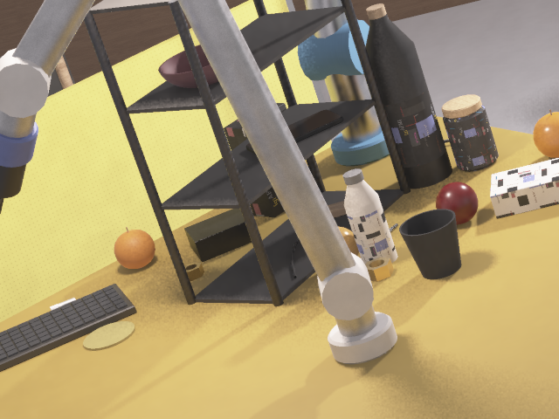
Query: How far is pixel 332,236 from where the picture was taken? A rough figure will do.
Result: 9 feet
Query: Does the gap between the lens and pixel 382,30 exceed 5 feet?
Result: Yes
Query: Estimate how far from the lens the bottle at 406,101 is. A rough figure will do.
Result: 10 feet
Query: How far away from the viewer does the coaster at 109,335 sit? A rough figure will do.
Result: 10 feet
